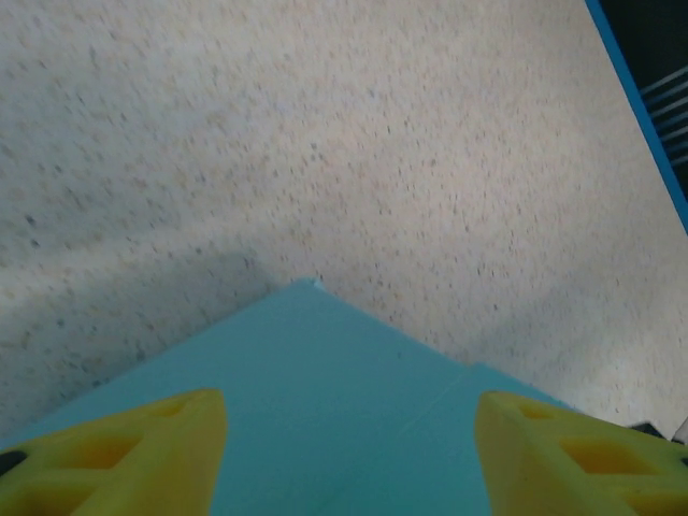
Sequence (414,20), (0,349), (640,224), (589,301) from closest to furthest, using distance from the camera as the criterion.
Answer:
1. (0,349)
2. (414,20)
3. (589,301)
4. (640,224)

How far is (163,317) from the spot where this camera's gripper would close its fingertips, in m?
0.159

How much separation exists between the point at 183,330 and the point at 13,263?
8.3cm

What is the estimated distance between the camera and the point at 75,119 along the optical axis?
22.2 centimetres

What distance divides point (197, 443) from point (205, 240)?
17.6cm

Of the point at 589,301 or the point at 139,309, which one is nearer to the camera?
the point at 139,309

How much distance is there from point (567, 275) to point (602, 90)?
0.287 meters

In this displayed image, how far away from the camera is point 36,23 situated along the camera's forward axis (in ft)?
0.734

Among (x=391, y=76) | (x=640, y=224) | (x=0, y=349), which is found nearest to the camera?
(x=0, y=349)

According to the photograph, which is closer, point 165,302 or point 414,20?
point 165,302

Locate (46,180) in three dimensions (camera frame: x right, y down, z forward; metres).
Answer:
(-0.150, -0.039, 0.209)

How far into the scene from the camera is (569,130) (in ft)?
1.523

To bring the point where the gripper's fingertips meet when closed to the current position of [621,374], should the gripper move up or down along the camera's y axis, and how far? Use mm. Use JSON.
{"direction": "down", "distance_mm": 80}

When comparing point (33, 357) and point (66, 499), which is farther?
point (33, 357)

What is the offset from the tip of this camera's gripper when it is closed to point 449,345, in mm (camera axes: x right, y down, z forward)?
(77, 31, 214)

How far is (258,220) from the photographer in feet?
0.850

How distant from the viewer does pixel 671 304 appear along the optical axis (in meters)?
0.480

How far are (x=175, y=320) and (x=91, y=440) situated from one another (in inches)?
6.30

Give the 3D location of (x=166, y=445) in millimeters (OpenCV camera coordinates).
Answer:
(-28, 30, 66)

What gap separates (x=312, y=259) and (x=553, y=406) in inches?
7.97

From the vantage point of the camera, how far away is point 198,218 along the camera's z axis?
0.241 metres

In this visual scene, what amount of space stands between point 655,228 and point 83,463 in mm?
613

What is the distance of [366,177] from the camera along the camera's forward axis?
1.009ft

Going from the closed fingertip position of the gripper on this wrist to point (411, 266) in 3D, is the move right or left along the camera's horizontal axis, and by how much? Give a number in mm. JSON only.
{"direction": "right", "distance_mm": 48}

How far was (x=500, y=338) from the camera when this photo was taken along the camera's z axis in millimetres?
335

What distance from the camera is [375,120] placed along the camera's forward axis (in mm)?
326

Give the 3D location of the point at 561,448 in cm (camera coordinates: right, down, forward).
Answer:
(3.5, 3.0, 6.6)
